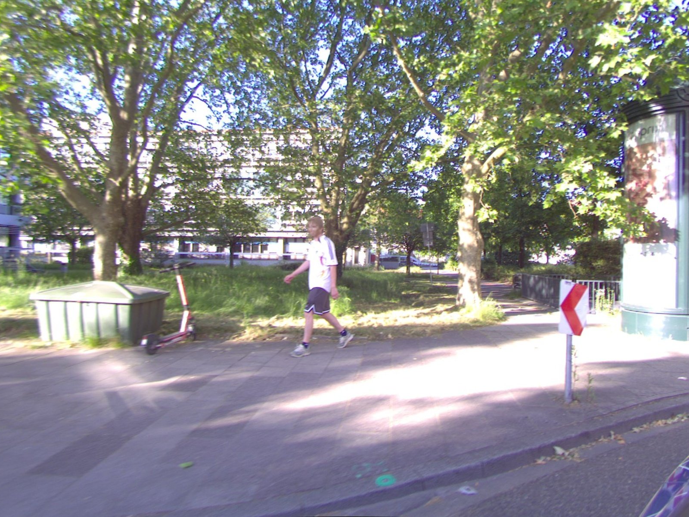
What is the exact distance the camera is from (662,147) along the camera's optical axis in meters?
7.73

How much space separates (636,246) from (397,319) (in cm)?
482

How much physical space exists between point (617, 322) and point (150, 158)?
67.8 feet

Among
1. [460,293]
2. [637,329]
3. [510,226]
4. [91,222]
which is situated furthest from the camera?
[510,226]

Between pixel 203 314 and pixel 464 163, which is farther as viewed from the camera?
pixel 464 163

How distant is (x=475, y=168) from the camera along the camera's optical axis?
10.4m

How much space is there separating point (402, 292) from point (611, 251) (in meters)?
8.38

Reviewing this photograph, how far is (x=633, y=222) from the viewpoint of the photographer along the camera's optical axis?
736cm

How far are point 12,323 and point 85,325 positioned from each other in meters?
2.16

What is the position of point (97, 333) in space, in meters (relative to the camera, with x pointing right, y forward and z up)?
(-3.70, 6.46, -1.08)

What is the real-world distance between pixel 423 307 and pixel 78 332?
305 inches

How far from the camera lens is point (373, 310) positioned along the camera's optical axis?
10615 millimetres

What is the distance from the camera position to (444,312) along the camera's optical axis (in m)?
10.0

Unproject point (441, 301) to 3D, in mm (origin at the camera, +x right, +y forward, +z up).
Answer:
(3034, 13330, -1287)

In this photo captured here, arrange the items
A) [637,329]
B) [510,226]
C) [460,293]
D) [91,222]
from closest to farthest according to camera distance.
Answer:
[637,329], [460,293], [91,222], [510,226]

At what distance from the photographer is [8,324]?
754 cm

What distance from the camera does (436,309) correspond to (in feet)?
35.5

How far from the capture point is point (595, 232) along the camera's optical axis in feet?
65.5

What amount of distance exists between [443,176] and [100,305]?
19187mm

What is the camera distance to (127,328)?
6.44m

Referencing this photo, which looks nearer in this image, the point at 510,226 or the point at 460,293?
the point at 460,293

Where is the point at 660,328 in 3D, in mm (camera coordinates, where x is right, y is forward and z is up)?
(5714, 7679, -1213)
